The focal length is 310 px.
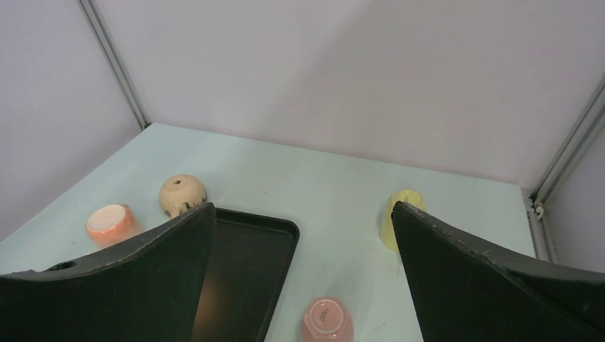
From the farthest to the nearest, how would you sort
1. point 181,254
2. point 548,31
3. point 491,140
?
1. point 491,140
2. point 548,31
3. point 181,254

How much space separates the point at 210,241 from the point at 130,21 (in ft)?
3.021

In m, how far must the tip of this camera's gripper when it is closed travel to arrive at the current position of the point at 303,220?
0.543

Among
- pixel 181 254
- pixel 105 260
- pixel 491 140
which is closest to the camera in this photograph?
pixel 105 260

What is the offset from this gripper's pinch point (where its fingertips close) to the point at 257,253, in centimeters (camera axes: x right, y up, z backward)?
(-9.7, -14.9, -47.8)

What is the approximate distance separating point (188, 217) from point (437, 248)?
9.0 centimetres

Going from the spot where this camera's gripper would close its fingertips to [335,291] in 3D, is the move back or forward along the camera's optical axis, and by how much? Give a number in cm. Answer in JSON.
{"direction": "forward", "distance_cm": 40.6}

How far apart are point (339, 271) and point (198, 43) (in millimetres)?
661

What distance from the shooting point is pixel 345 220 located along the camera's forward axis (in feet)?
2.223

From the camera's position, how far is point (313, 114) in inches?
31.75

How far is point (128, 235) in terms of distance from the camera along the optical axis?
62.1 centimetres

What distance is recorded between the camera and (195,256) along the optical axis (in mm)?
120

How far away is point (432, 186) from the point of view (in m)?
0.736

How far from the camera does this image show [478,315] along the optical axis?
77 mm

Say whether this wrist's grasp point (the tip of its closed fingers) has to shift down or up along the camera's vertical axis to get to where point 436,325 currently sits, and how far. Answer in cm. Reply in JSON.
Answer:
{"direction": "down", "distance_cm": 3.4}

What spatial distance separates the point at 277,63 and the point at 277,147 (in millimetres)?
241

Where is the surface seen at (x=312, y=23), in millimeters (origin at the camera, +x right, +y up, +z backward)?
(15, 321, -660)

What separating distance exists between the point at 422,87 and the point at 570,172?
1.158 feet

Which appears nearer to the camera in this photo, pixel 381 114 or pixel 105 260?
pixel 105 260

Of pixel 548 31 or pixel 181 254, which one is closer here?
pixel 181 254

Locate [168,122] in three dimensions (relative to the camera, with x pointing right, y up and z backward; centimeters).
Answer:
(-46.0, 16.7, -103.1)

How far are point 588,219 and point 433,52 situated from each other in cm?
41.9

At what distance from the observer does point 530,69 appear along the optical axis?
572mm

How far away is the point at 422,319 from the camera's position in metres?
0.115

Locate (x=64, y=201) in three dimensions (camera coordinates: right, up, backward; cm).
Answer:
(-62.1, -7.5, -78.4)

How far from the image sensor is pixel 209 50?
795 mm
